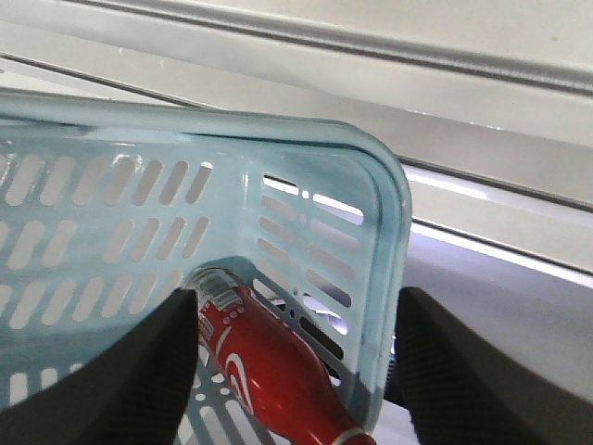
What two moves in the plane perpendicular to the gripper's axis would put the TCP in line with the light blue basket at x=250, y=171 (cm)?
3.1 cm to the left, 2.2 cm down

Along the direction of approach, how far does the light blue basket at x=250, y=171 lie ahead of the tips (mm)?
approx. 217 mm

